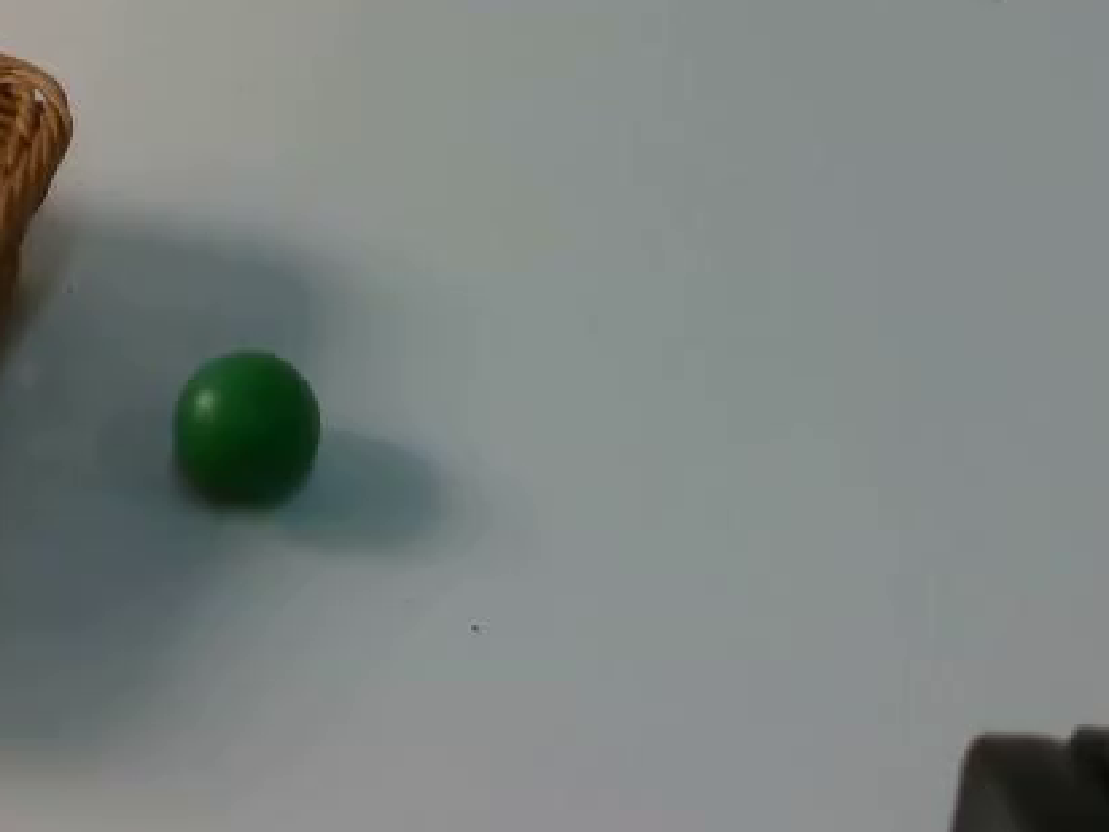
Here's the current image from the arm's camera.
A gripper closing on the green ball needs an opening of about 4.2 centimeters.
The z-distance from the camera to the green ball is 47.1 centimeters.
